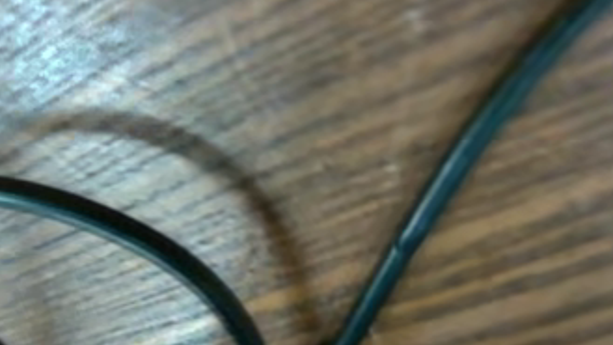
> Estimate the camera's range to the spot at (151,71).
around 7.4 cm
> Estimate depth: the spot at (226,146).
around 7.5 cm
> What distance separates the spot at (284,181) from the camera?
around 7.6 cm
> Report the depth value at the spot at (230,17).
around 7.0 cm
> How far away does the spot at (325,77) sit from the point where this was shot?
around 7.0 cm
> the depth at the spot at (367,81)?
around 7.0 cm
